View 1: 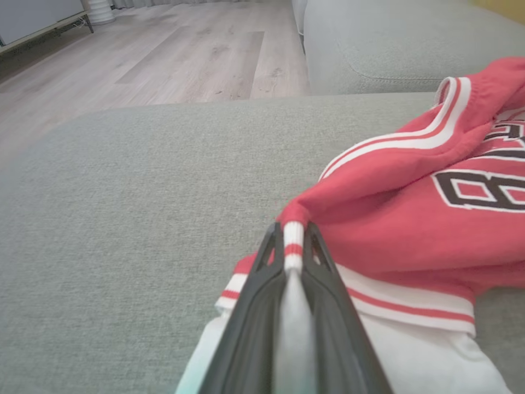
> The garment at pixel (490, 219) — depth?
Maybe 4.5 in.
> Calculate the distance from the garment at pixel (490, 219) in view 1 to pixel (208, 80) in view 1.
Just about 58.2 in.
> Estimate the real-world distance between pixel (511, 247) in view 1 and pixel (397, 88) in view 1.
roughly 17.1 in
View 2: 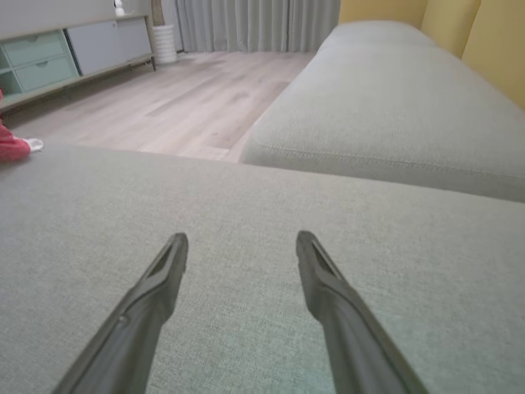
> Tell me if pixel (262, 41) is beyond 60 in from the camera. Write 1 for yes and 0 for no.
1
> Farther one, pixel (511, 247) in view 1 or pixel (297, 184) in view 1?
I'd go with pixel (297, 184) in view 1.
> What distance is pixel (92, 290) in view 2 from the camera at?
The depth is 7.2 in.
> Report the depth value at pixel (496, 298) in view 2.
Its depth is about 7.2 in.
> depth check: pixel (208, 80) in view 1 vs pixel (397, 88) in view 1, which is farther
Pixel (208, 80) in view 1 is the more distant one.
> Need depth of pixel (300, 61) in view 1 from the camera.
59.1 in or so.
